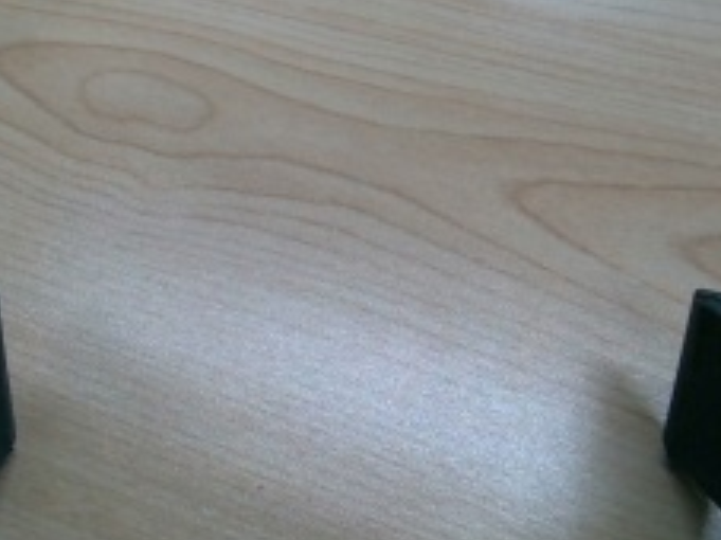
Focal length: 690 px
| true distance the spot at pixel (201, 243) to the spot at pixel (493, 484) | 6 centimeters |
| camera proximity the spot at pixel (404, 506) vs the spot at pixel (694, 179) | The spot at pixel (404, 506) |
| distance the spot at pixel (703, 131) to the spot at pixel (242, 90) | 8 centimeters |
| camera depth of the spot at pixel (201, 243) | 11 centimeters |
